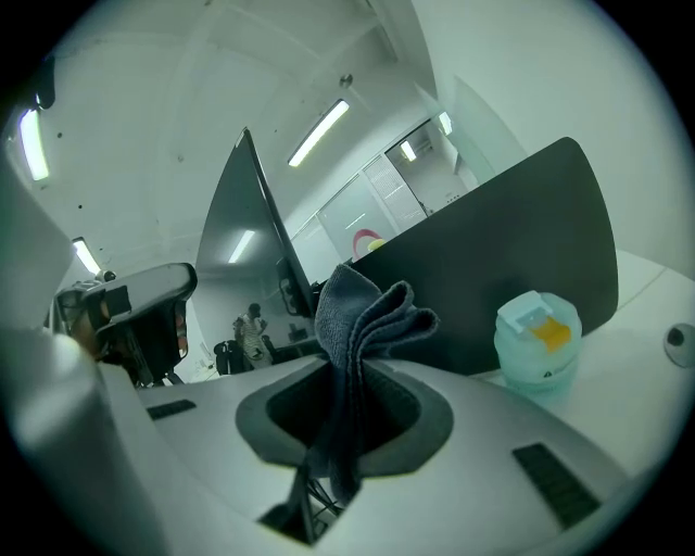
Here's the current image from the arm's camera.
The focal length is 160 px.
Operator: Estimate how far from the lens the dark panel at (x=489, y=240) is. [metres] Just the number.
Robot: 0.142
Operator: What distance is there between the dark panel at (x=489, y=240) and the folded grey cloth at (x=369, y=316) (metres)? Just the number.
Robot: 0.158
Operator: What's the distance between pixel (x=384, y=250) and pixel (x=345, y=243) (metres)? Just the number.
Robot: 2.838
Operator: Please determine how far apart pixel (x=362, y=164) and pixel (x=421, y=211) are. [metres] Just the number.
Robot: 1.238
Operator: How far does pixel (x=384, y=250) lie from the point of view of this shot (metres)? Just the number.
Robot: 0.212
